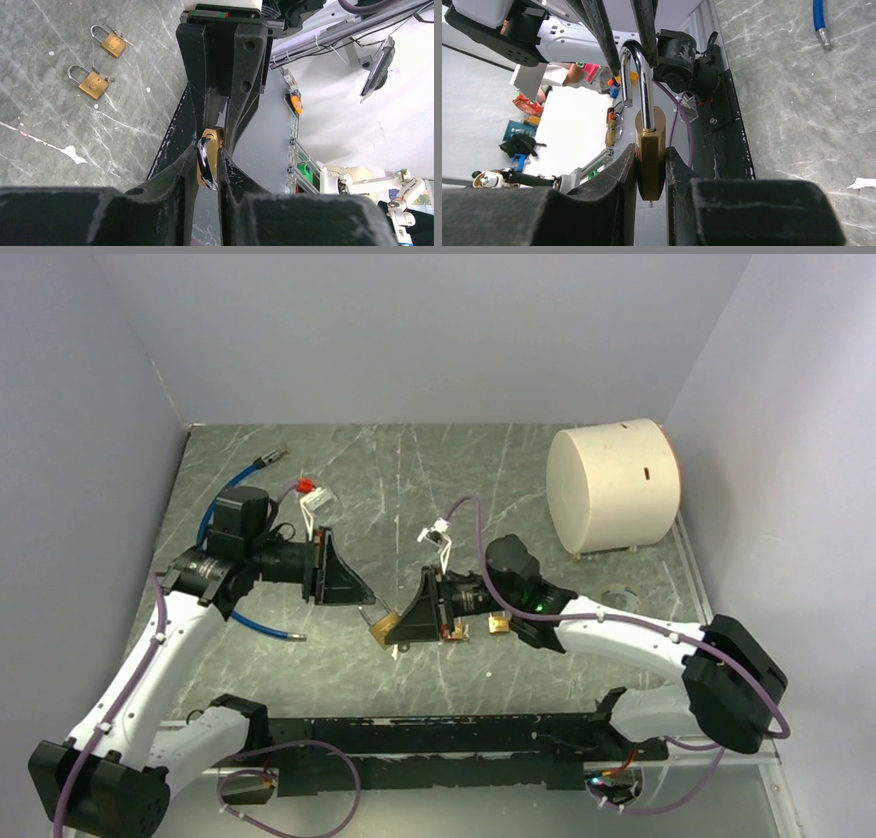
With respect to the gripper tips, the lateral displacement of the spare padlocks located at (94, 85) is 188 millimetres to the left.
The forward offset of the spare padlocks located at (94, 85) from the gripper's fingertips along the gripper's pointing direction is 185 millimetres.
